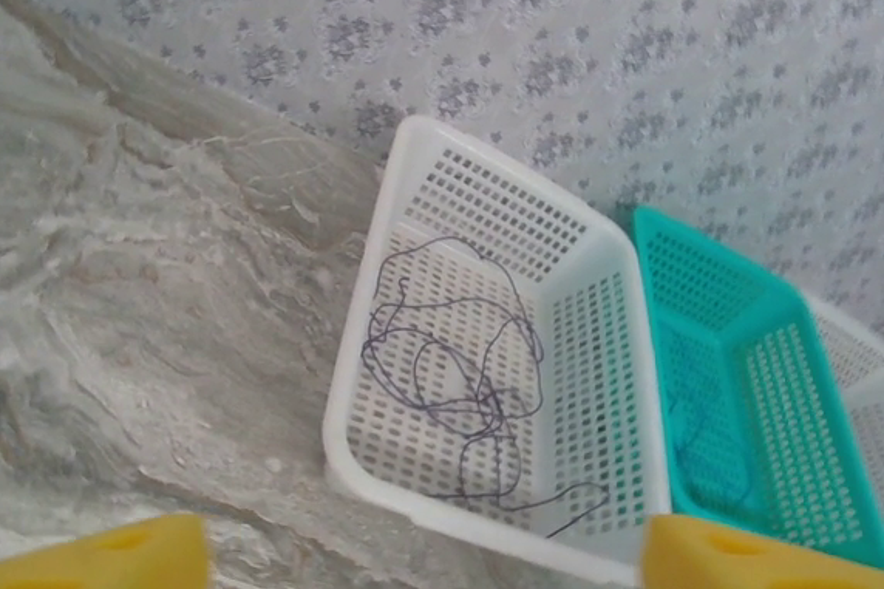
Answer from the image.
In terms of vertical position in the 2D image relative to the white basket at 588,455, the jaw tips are further down.
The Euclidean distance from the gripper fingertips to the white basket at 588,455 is 43.6 cm.
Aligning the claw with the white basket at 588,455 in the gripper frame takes 13.7 cm right and 24.3 cm down.
